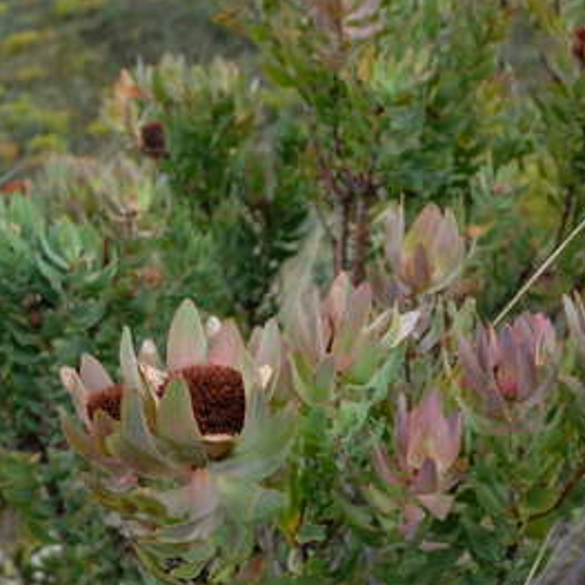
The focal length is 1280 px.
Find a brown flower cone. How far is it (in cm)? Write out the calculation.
Position in the image: (214, 397)
Edges: (194, 365), (236, 432)
Span in pixels = sqrt((236 - 194)**2 + (432 - 365)**2) = 79 px
Physical span ~ 4.1 cm
Distance from the camera = focal length * physical span / span in pixels = 1280 * 4.1 / 79 = 66.4 cm
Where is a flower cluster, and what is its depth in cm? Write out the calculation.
Position in the image: (183, 428)
Edges: (112, 508), (272, 325)
Span in pixels = sqrt((272 - 112)**2 + (508 - 325)**2) = 243 px
Physical span ~ 12.3 cm
Distance from the camera = focal length * physical span / span in pixels = 1280 * 12.3 / 243 = 64.8 cm
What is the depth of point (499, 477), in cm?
76.8
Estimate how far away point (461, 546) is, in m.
0.826
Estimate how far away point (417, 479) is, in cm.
71.5
